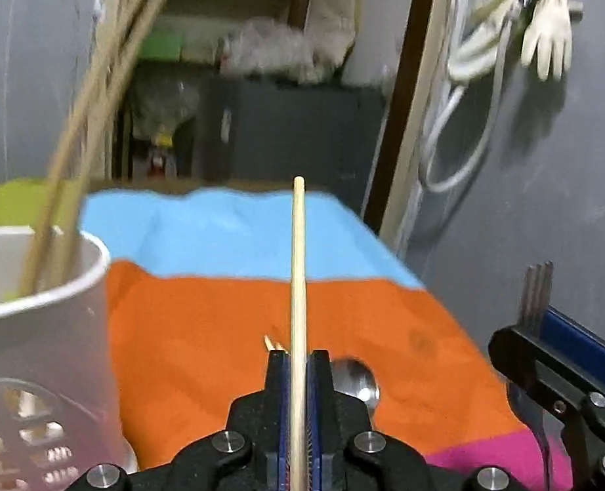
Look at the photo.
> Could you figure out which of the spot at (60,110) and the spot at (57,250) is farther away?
spot at (60,110)
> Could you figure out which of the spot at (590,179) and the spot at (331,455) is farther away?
spot at (590,179)
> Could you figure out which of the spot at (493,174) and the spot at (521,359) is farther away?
spot at (493,174)
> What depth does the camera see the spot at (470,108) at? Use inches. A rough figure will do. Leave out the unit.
34
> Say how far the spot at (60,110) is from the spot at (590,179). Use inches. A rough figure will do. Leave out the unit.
39
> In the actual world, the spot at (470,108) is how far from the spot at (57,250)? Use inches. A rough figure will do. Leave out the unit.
37
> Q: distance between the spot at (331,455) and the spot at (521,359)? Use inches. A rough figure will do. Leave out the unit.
3
